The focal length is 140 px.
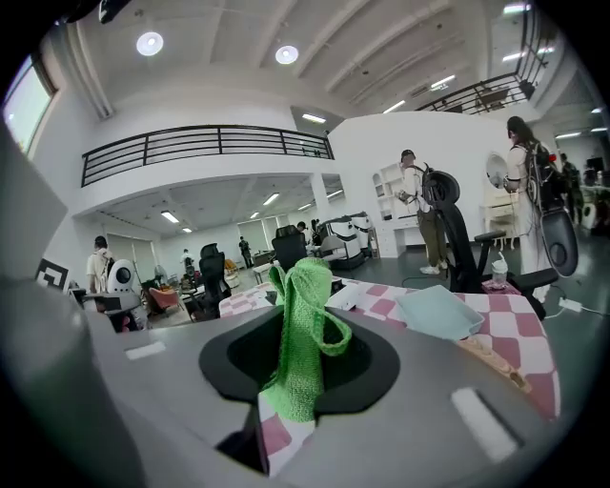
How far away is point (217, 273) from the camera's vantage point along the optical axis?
1.727 metres

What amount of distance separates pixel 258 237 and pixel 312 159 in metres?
4.275

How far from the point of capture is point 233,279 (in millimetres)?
4223

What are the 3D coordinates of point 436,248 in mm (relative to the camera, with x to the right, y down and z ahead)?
(1713, 137, 1471)

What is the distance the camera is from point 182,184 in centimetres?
201.0

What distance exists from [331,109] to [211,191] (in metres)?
5.085

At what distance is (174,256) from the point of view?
5121mm

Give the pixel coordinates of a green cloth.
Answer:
[303, 324]

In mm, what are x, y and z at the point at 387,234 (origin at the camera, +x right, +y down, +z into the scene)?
(1712, -58, 2700)

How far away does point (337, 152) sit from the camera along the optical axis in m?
3.706

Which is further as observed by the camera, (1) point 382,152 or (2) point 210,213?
(2) point 210,213

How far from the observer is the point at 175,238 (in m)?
5.200

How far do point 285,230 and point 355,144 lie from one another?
9.671ft

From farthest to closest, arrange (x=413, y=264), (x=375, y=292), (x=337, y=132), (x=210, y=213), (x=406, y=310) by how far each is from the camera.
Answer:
(x=210, y=213), (x=337, y=132), (x=413, y=264), (x=375, y=292), (x=406, y=310)

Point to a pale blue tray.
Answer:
[438, 310]

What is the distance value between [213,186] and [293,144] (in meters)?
2.274

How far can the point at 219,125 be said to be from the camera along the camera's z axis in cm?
237.7

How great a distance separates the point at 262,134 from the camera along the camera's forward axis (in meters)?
2.962
